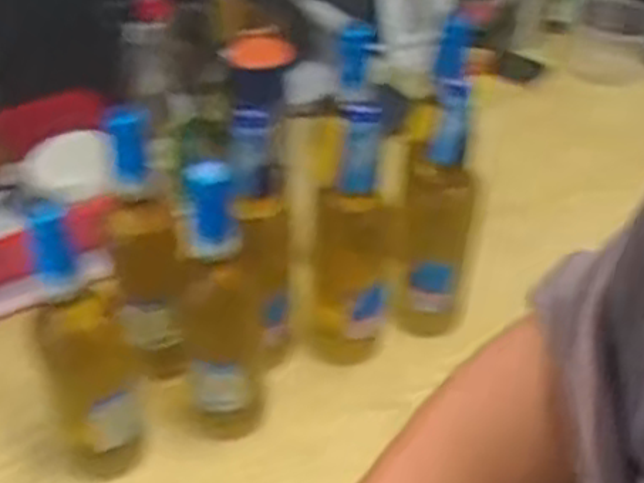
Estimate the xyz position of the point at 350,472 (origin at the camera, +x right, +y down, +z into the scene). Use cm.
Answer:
(2.5, 20.7, 85.5)

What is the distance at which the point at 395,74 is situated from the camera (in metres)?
1.210

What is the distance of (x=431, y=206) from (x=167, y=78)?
35.3 cm

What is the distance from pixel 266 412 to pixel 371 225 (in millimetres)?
196

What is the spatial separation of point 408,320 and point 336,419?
0.120 metres

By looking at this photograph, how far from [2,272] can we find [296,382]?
0.307m

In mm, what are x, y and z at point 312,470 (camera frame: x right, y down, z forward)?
(-9, 203, 844)

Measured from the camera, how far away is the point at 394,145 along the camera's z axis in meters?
1.083

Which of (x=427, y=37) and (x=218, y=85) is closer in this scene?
(x=218, y=85)

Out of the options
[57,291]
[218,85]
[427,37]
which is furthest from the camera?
[427,37]

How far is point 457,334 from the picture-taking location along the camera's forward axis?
953 millimetres

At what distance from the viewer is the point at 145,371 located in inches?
33.67

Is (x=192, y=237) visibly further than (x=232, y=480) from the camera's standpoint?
No

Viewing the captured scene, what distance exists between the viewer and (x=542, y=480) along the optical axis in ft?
1.358

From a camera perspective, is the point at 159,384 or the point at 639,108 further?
the point at 639,108

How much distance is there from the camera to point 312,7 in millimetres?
1154

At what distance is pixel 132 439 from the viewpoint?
2.729ft

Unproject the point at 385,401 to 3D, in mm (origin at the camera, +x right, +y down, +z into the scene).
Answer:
(61, 152, 910)

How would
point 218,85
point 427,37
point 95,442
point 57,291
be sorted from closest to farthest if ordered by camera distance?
point 57,291, point 95,442, point 218,85, point 427,37

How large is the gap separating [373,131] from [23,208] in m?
0.491

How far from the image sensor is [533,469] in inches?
16.04

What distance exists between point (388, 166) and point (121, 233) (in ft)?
1.275

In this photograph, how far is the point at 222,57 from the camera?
1047mm
